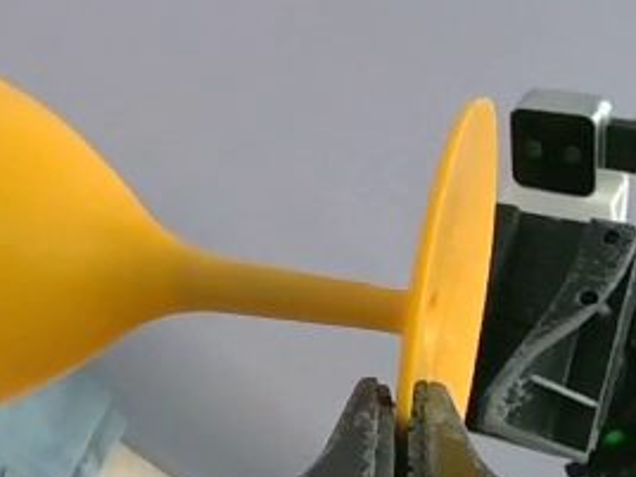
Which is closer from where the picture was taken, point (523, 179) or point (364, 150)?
point (523, 179)

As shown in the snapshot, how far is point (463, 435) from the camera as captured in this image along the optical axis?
0.116m

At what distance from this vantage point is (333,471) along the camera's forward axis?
0.340 ft

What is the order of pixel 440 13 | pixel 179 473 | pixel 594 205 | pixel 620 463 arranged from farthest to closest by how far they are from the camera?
pixel 179 473 → pixel 440 13 → pixel 620 463 → pixel 594 205

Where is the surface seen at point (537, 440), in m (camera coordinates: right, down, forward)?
(0.085, 0.078, 0.351)

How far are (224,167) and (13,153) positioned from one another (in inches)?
23.84

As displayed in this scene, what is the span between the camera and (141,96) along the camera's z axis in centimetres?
75.1

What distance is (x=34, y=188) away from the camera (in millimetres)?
162

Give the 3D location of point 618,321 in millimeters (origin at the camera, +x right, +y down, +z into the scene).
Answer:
(125, 34, 375)

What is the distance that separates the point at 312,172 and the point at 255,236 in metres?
0.076

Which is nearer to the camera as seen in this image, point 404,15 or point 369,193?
point 404,15

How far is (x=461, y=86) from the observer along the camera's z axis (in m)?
0.723

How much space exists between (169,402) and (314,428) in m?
0.135

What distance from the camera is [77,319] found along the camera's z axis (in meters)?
0.163

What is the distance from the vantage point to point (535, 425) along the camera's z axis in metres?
0.350

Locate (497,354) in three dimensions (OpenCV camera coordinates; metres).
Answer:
(0.077, 0.050, 0.389)

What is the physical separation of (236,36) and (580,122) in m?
0.382

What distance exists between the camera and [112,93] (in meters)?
0.752

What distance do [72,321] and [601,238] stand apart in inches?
10.73

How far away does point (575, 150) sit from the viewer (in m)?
0.411

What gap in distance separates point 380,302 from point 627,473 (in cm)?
34.4

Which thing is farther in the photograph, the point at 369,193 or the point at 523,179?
the point at 369,193

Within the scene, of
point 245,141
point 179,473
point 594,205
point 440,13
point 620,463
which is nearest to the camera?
point 594,205
